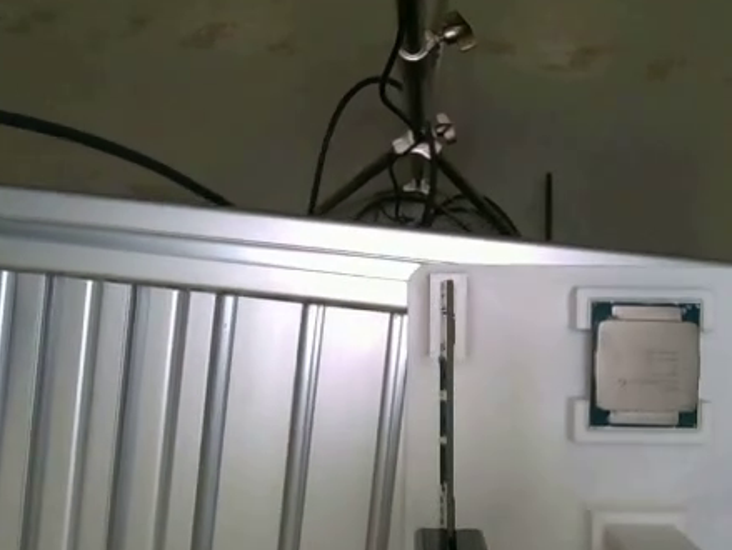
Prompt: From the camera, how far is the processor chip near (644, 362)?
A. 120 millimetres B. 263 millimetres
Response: B

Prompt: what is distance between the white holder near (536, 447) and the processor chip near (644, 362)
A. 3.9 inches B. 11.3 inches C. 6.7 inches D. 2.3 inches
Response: D

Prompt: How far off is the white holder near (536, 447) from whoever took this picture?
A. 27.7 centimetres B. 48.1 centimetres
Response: A

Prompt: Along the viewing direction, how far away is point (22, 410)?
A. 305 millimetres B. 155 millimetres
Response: A

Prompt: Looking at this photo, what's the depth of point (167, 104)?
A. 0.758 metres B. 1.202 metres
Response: B

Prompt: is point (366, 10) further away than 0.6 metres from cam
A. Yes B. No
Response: A

